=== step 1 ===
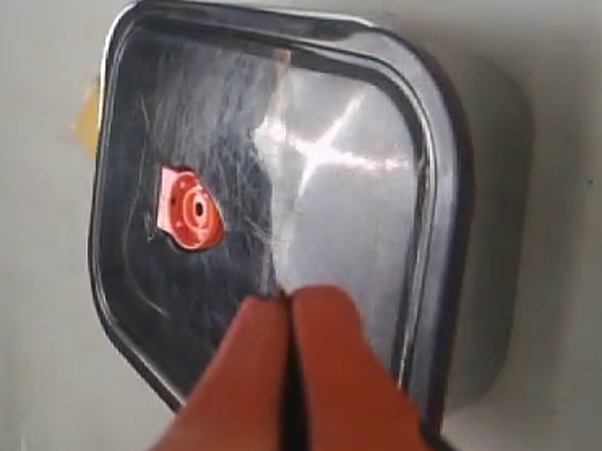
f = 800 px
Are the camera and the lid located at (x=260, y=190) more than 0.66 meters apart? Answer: No.
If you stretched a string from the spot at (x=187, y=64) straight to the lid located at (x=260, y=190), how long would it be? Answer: 0.071 meters.
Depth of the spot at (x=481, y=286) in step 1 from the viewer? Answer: 0.254 meters.
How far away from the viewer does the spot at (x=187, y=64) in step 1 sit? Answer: 0.313 meters.
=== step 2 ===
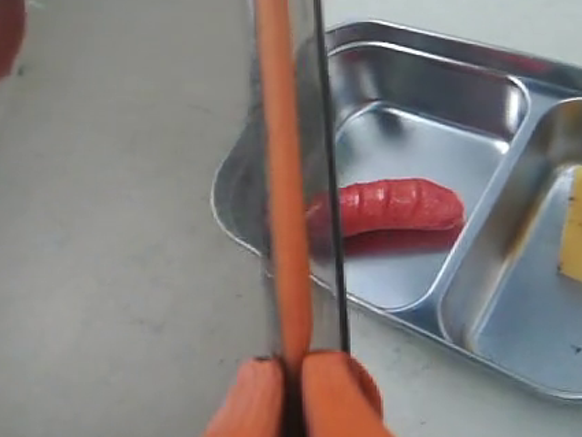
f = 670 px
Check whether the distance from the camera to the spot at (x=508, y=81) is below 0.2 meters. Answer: No.
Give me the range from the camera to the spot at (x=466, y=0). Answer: 0.446 meters.
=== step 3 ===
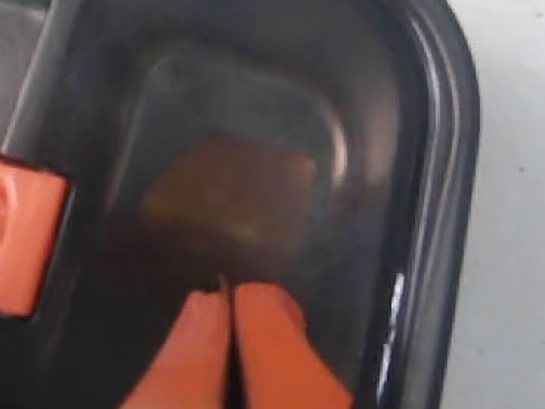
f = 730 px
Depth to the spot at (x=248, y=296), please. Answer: 0.114 meters.
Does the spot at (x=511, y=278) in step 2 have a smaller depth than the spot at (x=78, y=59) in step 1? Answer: Yes.
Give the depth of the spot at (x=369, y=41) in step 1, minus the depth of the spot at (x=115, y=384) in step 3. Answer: 0.038 meters.
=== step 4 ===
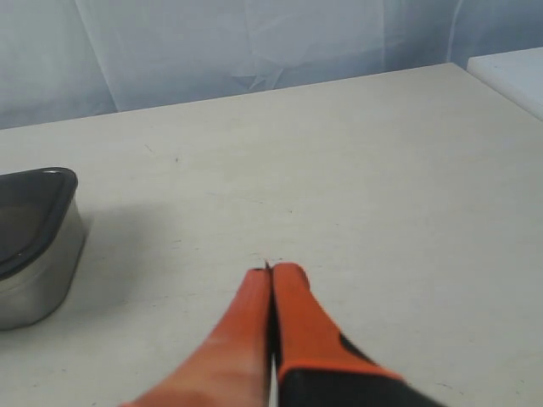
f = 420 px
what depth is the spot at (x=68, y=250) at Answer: 0.360 meters.
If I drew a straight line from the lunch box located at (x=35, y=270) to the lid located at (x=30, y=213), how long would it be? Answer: 0.056 meters.
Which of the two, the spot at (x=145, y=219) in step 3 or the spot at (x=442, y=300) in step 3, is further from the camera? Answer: The spot at (x=145, y=219) in step 3.
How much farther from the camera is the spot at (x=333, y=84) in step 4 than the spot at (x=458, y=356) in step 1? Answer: 0.411 meters.
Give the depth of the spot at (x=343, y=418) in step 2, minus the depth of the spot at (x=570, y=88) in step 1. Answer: -0.166 meters.
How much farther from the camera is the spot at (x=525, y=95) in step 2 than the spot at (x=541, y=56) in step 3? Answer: 0.121 meters.
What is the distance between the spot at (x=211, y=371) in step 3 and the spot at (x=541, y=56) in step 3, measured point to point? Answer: 0.162 meters.
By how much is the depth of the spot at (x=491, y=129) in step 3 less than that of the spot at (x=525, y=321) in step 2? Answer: 0.124 meters.
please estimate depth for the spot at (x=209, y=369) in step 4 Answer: 0.070 meters.
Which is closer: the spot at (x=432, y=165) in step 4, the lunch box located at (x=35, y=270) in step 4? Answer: The lunch box located at (x=35, y=270) in step 4.
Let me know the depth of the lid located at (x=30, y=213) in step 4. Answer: 0.339 meters.
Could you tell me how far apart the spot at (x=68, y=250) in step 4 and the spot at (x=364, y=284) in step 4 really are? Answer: 0.250 meters.
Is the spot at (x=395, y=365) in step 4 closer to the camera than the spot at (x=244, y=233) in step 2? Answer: Yes.
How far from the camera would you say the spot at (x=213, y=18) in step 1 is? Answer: 0.297 meters.
